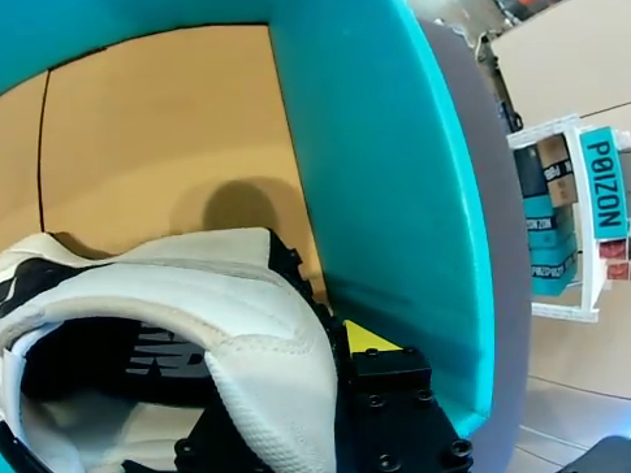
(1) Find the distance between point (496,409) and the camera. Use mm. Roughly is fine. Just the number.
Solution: 293
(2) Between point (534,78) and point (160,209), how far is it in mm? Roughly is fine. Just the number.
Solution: 2214
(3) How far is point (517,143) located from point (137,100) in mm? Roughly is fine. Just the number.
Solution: 1249
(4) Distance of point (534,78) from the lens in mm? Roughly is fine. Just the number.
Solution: 1209
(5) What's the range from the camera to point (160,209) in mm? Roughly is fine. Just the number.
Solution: 164
